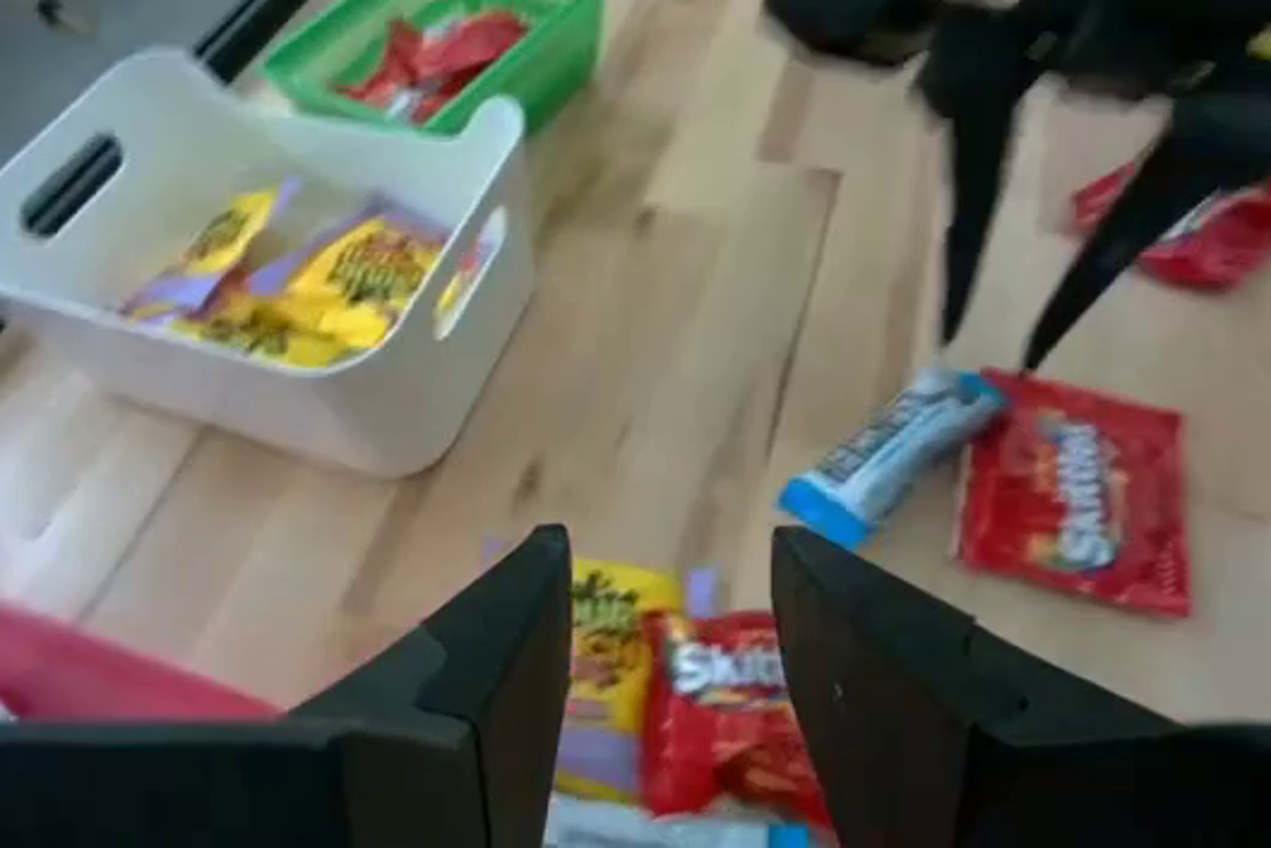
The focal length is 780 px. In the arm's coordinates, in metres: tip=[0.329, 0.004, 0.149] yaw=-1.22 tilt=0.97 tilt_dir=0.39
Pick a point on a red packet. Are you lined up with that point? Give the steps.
Red packet: at (729, 702)
Going straight down, the gripper lands at: (672, 765)
Gap right in the image ≈ 0.018 m
Gap up in the image ≈ 0.017 m
Image right, in the arm's axes = (cos(yaw), sin(yaw)) = (cos(-1.22), sin(-1.22)) = (0.344, -0.939)
Image up, in the arm's axes = (-sin(yaw), cos(yaw)) = (0.939, 0.344)
Move = gap right × image right + gap up × image up = 0.018 × (0.344, -0.939) + 0.017 × (0.939, 0.344) = (0.022, -0.011) m
New position = tip + move = (0.329, 0.004) + (0.022, -0.011) = (0.351, -0.007) m
Distance to move = √(0.022² + (-0.011)²) = 0.025 m
Lined up (within 0.02 m)? 0.025 ≥ 0.02, so no
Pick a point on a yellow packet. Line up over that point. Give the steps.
Yellow packet: at (609, 630)
Going straight down, the gripper lands at: (672, 765)
Gap right in the image ≈ -0.018 m
Gap up in the image ≈ 0.042 m
Image right, in the arm's axes = (cos(yaw), sin(yaw)) = (cos(-1.22), sin(-1.22)) = (0.344, -0.939)
Image up, in the arm's axes = (-sin(yaw), cos(yaw)) = (0.939, 0.344)
Move = gap right × image right + gap up × image up = -0.018 × (0.344, -0.939) + 0.042 × (0.939, 0.344) = (0.033, 0.031) m
New position = tip + move = (0.329, 0.004) + (0.033, 0.031) = (0.362, 0.035) m
Distance to move = √(0.033² + 0.031²) = 0.045 m
Lined up before moving (within 0.02 m)? 0.045 ≥ 0.02, so no
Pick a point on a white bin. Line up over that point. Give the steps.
White bin: at (188, 344)
Going straight down, the gripper lands at: (672, 765)
Gap right in the image ≈ -0.145 m
Gap up in the image ≈ 0.111 m
Image right, in the arm's axes = (cos(yaw), sin(yaw)) = (cos(-1.22), sin(-1.22)) = (0.344, -0.939)
Image up, in the arm's axes = (-sin(yaw), cos(yaw)) = (0.939, 0.344)
Move = gap right × image right + gap up × image up = -0.145 × (0.344, -0.939) + 0.111 × (0.939, 0.344) = (0.054, 0.174) m
New position = tip + move = (0.329, 0.004) + (0.054, 0.174) = (0.383, 0.178) m
Distance to move = √(0.054² + 0.174²) = 0.182 m
Lined up before moving (within 0.02 m)? 0.182 ≥ 0.02, so no
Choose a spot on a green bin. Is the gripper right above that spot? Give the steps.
Green bin: at (524, 54)
Going straight down, the gripper lands at: (672, 765)
Gap right in the image ≈ -0.053 m
Gap up in the image ≈ 0.305 m
Image right, in the arm's axes = (cos(yaw), sin(yaw)) = (cos(-1.22), sin(-1.22)) = (0.344, -0.939)
Image up, in the arm's axes = (-sin(yaw), cos(yaw)) = (0.939, 0.344)
Move = gap right × image right + gap up × image up = -0.053 × (0.344, -0.939) + 0.305 × (0.939, 0.344) = (0.268, 0.155) m
New position = tip + move = (0.329, 0.004) + (0.268, 0.155) = (0.597, 0.159) m
Distance to move = √(0.268² + 0.155²) = 0.310 m
Lined up (within 0.02 m)? 0.310 ≥ 0.02, so no
